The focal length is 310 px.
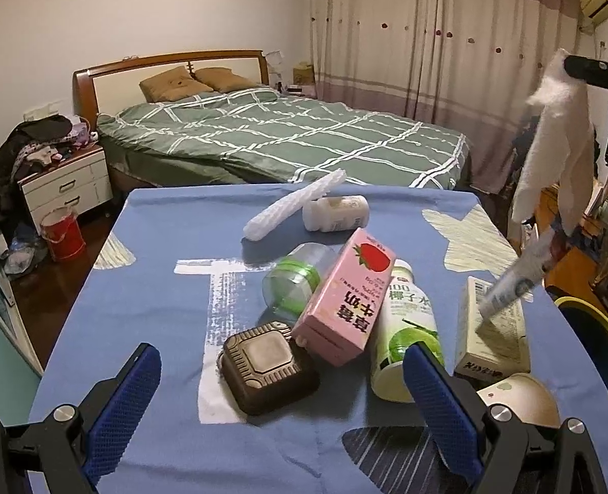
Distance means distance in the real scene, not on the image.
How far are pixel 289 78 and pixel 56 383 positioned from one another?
12.180 feet

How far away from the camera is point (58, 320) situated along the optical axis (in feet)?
3.598

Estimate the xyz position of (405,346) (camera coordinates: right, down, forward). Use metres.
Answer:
(0.073, 0.069, 0.206)

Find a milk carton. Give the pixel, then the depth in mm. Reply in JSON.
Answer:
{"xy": [350, 296], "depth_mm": 239}

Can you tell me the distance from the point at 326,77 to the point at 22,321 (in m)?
3.457

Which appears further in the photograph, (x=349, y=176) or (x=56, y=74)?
(x=56, y=74)

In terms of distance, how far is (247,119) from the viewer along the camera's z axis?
1.766 meters

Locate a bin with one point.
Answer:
[606,341]

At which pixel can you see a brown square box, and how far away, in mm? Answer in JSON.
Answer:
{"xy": [267, 374], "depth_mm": 213}

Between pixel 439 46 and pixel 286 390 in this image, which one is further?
pixel 439 46

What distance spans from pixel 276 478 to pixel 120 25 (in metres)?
2.615

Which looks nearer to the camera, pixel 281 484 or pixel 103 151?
pixel 281 484

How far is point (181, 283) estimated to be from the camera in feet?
1.056

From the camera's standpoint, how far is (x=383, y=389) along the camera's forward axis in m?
0.210

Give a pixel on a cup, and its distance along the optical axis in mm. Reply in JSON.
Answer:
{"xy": [517, 394], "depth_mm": 175}

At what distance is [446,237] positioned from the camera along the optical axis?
0.448 meters

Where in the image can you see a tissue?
[555,131]

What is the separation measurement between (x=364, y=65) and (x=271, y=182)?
8.491ft

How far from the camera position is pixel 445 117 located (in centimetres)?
262.7

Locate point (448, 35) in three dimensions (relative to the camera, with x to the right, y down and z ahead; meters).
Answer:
(1.412, -2.005, 2.238)

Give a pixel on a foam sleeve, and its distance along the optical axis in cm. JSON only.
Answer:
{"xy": [293, 205], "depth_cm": 37.7}

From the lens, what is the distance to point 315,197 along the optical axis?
1.283ft

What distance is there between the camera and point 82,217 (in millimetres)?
1637
